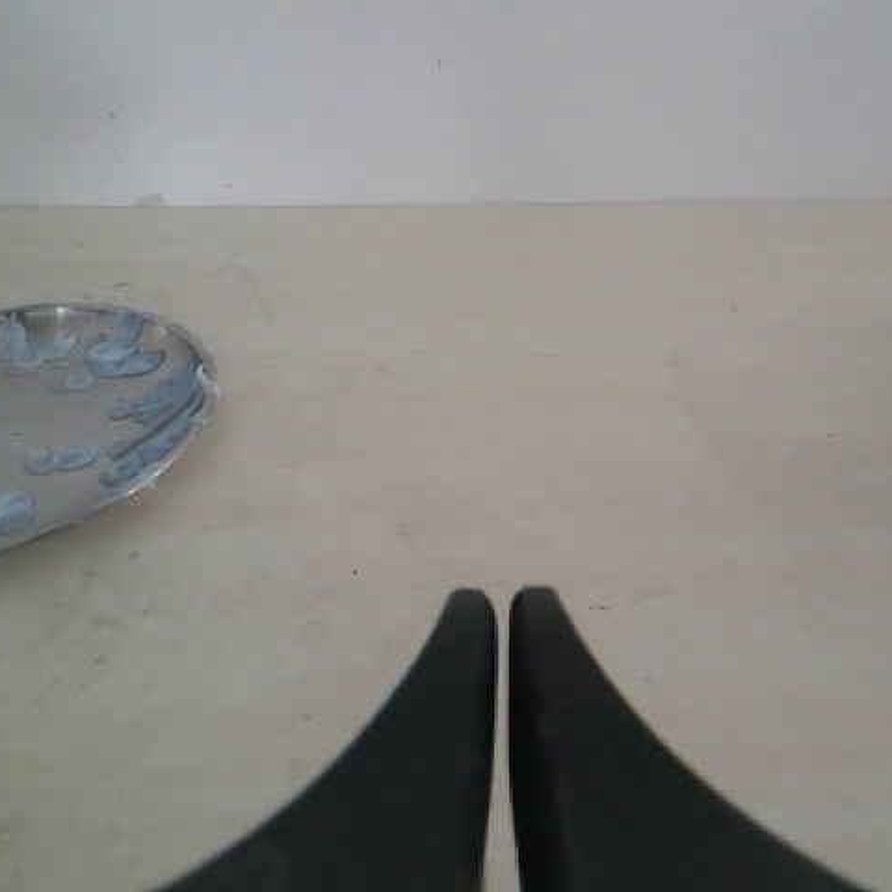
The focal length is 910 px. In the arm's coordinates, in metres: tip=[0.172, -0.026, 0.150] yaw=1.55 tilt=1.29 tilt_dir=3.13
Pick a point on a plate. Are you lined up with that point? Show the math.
Plate: pixel (58, 407)
Going straight down, the gripper lands: below the picture
Gap right in the picture ≈ -0.223 m
Gap up in the picture ≈ 0.285 m
Picture right, in the arm's axes = (cos(yaw), sin(yaw)) = (cos(1.55), sin(1.55)) = (0.021, 1.000)
Picture up, in the arm's axes = (-sin(yaw), cos(yaw)) = (-1.000, 0.021)
Move = gap right * picture right + gap up * picture up = -0.223 * (0.021, 1.000) + 0.285 * (-1.000, 0.021) = (-0.290, -0.217) m
Target = tip + move = (0.172, -0.026) + (-0.290, -0.217) = (-0.118, -0.243) m
Distance to move = sqrt((-0.290)^2 + (-0.217)^2) = 0.362 m
Lined up (within 0.02 m)? 0.362 >= 0.02, so no
